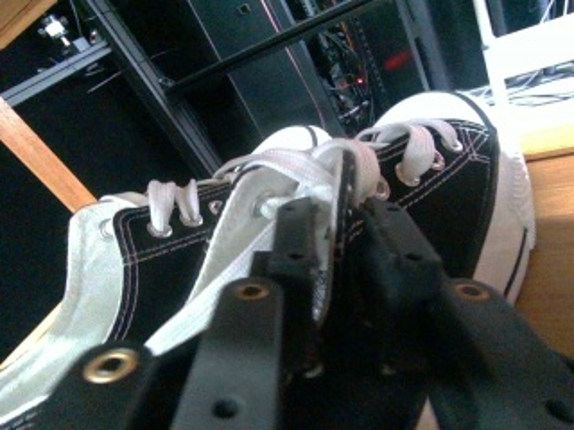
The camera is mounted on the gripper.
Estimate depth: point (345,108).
157.7 cm
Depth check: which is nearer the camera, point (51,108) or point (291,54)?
Point (51,108)
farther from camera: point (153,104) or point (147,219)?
Point (153,104)
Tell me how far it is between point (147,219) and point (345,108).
151.2 cm
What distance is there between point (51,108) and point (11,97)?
9.5 cm
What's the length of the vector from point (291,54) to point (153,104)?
50.6 cm
